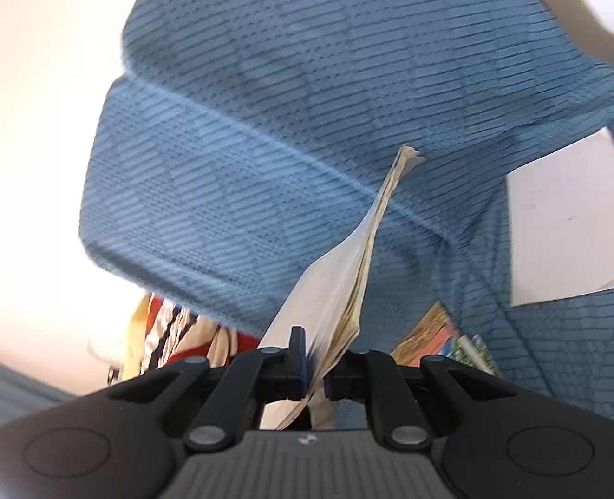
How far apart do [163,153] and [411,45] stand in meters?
0.34

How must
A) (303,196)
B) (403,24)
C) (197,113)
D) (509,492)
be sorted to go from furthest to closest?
(303,196)
(197,113)
(403,24)
(509,492)

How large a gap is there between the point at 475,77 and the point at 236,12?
0.933ft

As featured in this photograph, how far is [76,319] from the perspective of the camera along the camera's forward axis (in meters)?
1.84

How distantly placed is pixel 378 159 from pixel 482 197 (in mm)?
162

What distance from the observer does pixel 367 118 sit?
36.6cm

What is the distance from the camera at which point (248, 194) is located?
458mm

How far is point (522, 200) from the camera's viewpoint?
37.3cm

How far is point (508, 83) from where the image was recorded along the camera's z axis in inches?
13.44

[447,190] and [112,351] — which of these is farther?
[112,351]

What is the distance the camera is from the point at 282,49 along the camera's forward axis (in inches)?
12.68

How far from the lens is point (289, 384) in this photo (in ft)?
0.30

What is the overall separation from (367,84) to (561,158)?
25.4 cm

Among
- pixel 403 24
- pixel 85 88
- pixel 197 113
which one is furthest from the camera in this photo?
pixel 85 88

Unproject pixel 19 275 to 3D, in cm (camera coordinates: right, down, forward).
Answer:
(-178.7, 15.2, 157.0)

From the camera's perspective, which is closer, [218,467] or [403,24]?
[218,467]

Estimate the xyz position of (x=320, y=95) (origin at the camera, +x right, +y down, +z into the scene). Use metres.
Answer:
(0.014, -0.169, 0.350)

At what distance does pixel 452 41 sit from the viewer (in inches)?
12.43

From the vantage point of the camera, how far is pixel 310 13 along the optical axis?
0.30 metres

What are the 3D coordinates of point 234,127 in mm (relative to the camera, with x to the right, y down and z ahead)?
(-87, -149, 392)

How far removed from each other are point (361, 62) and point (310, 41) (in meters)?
0.06

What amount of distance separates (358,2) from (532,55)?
23.2 centimetres

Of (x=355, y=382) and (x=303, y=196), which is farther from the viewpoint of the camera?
(x=303, y=196)
